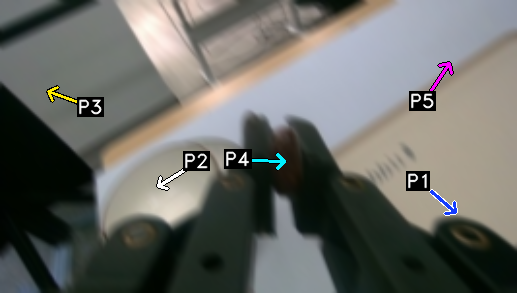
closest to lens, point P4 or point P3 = Point P4.
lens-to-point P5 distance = 36.3 cm.
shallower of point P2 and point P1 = Point P1.
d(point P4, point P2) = 22.9 cm.
